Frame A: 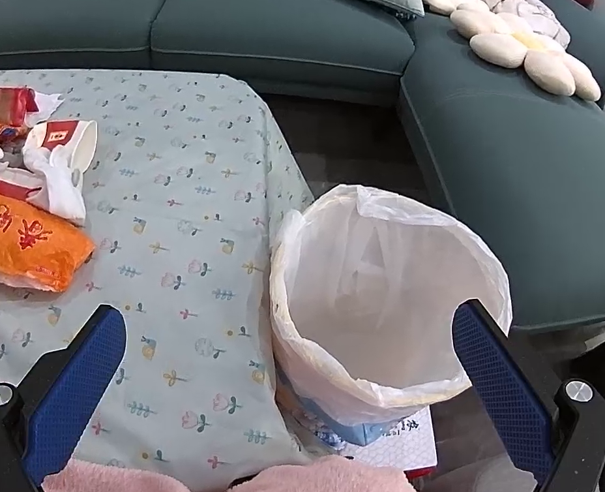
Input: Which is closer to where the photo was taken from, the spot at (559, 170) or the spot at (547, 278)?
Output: the spot at (547, 278)
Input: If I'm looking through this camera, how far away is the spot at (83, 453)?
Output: 10.2 inches
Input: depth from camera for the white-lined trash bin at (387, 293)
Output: 21.7 inches
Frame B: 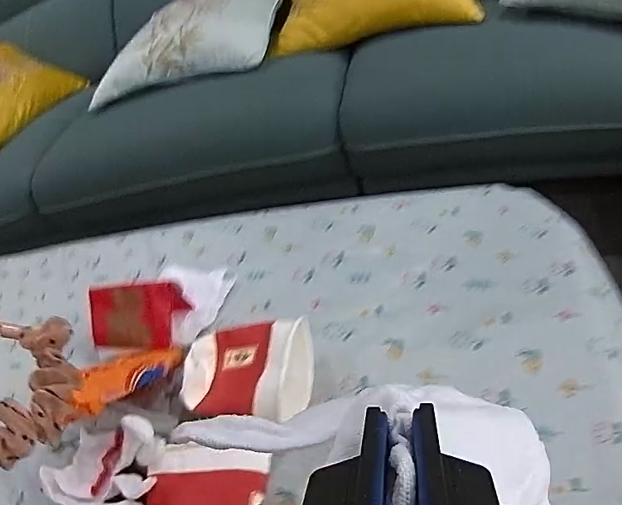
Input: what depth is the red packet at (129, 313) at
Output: 16.1 inches
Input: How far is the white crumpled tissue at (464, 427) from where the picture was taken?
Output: 4.9 inches
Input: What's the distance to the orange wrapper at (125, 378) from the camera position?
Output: 12.6 inches
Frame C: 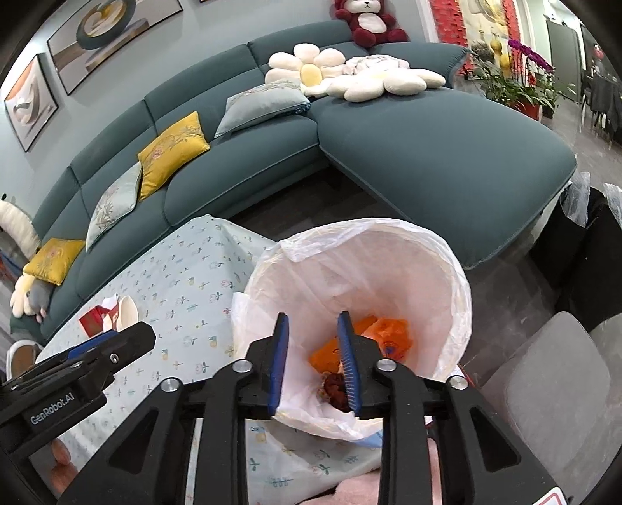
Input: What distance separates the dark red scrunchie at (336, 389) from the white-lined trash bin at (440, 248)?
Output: 8.9 inches
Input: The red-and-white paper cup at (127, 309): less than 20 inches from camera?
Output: yep
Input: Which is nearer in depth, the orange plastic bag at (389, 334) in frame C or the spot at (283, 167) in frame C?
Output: the orange plastic bag at (389, 334) in frame C
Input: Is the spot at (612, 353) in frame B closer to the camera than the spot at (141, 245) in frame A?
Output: yep
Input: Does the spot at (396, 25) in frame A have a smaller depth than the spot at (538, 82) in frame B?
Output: nope
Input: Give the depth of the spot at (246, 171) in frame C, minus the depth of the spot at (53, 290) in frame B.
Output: 11.8 inches
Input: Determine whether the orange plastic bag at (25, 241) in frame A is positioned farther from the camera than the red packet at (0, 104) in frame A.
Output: nope
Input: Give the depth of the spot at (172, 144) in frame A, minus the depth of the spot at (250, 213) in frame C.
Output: -28.8 inches
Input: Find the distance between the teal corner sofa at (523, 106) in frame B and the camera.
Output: 30.5 inches
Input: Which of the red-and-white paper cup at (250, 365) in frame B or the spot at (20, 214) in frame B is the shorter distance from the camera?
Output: the red-and-white paper cup at (250, 365) in frame B
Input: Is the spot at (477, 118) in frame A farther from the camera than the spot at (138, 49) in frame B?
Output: nope
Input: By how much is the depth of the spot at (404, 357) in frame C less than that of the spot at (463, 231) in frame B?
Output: 3.8 inches
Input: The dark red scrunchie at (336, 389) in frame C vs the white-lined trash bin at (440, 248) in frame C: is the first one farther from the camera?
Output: yep
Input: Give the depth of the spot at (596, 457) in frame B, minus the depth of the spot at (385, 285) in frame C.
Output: -4.0 inches
